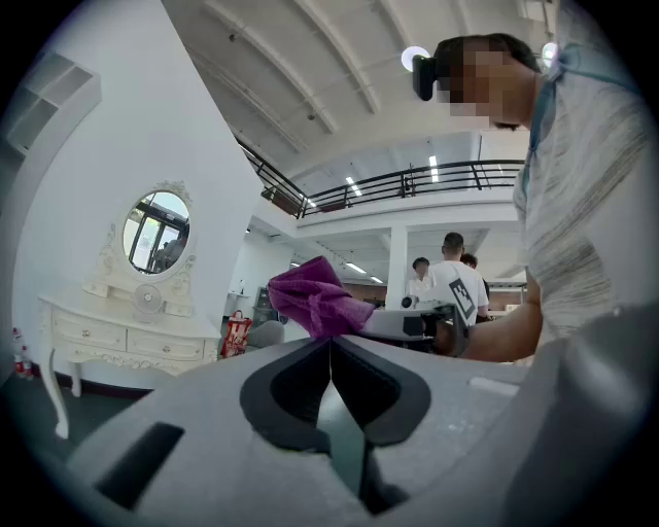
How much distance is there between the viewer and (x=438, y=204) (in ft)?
6.58

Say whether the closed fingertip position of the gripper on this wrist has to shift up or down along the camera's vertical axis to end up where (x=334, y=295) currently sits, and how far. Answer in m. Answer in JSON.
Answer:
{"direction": "up", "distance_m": 0.023}

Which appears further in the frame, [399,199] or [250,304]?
[250,304]

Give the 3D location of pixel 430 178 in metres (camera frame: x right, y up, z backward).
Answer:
(2.000, 1.632, -2.583)

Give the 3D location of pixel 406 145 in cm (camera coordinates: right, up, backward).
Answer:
(210.9, 320.1, -351.3)

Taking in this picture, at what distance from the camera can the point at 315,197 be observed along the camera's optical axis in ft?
12.93

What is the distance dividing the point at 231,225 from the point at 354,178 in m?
4.77

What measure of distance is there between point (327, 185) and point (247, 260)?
3.76 meters

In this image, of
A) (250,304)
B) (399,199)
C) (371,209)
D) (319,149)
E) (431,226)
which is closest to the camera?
(431,226)

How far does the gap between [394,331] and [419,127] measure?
4787 mm

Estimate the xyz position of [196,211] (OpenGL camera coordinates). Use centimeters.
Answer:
(-97.8, 35.8, -90.5)

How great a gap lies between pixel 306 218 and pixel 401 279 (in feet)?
8.28

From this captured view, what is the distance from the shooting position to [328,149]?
422.3 cm

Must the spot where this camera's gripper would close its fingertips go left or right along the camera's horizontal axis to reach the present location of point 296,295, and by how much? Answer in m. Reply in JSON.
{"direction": "left", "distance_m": 0.036}

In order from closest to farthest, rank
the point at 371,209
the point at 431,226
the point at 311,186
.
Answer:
the point at 431,226 → the point at 371,209 → the point at 311,186

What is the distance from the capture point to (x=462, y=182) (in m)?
2.29

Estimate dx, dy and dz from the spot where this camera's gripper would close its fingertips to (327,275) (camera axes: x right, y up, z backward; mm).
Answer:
(-10, 39, -36)

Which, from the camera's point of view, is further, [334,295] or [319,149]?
[319,149]

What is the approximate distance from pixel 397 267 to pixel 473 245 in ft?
7.98

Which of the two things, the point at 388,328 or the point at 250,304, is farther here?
the point at 250,304

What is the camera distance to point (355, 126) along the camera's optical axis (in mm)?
3816

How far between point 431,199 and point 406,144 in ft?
9.00

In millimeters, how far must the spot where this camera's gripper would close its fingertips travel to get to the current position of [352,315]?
23

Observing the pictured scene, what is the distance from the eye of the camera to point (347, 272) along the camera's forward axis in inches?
209.85

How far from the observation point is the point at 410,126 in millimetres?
2941

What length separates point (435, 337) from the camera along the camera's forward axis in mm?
155

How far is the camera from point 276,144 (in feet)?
15.55
